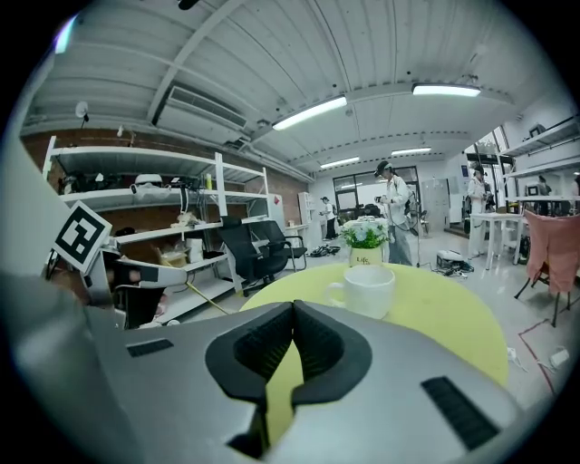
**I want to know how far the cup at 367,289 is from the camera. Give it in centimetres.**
22

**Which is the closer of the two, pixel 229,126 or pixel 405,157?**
pixel 229,126

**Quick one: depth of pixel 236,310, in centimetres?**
158

